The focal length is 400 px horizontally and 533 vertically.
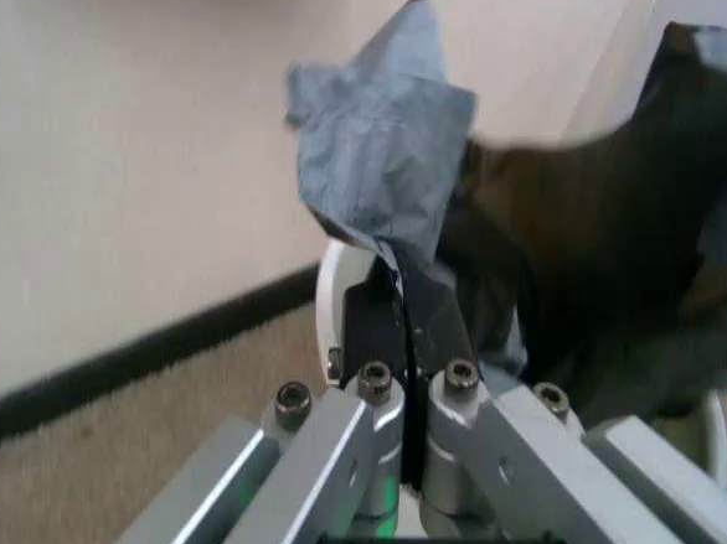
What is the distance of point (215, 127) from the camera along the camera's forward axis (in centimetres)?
43.0

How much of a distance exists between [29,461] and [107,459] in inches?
3.15

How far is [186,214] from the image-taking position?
0.456 meters

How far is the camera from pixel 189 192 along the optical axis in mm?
446

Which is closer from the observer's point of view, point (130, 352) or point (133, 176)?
point (133, 176)

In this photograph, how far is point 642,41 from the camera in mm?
836

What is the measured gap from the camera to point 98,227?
0.405 meters

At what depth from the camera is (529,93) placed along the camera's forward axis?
736mm

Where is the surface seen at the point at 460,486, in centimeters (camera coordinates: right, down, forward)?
(2.2, 3.6, 9.1)

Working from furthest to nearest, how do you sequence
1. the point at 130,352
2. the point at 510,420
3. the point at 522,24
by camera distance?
the point at 522,24
the point at 130,352
the point at 510,420

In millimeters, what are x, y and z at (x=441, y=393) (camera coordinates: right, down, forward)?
(17, 20, 88)

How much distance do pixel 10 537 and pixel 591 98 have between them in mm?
1093

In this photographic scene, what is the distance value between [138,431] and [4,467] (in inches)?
5.21

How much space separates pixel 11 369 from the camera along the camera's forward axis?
1.372 ft

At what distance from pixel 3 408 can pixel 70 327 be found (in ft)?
0.310

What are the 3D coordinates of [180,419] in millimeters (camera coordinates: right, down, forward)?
(-229, 138, 494)

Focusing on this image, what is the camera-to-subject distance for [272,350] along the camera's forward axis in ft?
1.893

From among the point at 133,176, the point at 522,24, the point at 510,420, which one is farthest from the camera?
the point at 522,24

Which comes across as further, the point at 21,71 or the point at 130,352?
the point at 130,352

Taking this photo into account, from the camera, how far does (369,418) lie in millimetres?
81

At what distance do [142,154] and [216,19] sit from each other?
0.126 m

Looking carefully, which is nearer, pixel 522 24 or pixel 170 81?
pixel 170 81
